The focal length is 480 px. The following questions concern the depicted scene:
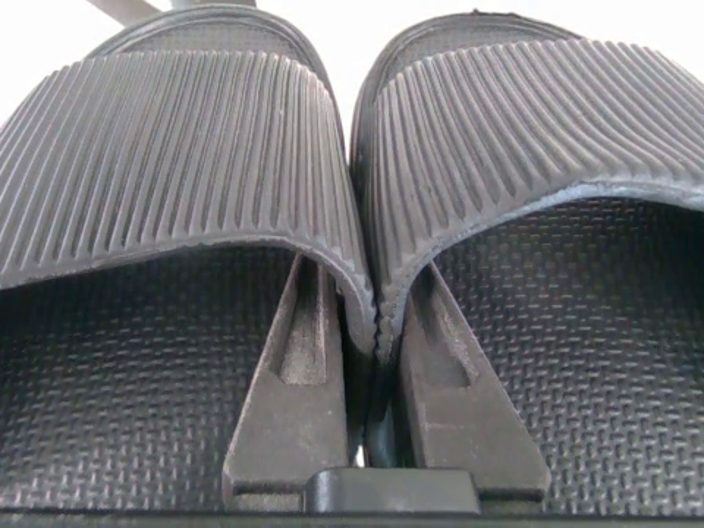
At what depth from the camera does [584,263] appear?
122mm

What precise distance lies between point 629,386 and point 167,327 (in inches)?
4.15

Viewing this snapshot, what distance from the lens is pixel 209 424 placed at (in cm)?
10.0

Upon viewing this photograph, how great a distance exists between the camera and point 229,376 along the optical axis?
107mm

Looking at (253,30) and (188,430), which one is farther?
(253,30)

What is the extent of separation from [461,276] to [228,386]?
0.199 ft

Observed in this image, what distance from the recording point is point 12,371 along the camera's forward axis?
0.317ft

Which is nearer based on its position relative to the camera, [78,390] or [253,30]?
[78,390]

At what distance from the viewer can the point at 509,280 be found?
120 millimetres

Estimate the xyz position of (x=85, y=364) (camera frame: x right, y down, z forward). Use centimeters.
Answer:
(-5.9, 2.2, 10.3)

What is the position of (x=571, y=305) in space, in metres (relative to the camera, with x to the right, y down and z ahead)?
(0.052, 0.010, 0.118)

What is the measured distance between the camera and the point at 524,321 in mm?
117

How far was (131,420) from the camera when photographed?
0.099 meters

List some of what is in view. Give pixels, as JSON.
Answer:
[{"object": "black slippers", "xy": [195, 162]}]

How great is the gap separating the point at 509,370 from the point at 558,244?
3.5 centimetres

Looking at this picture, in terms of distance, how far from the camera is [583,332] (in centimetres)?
11.5

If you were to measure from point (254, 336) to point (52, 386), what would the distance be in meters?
0.044
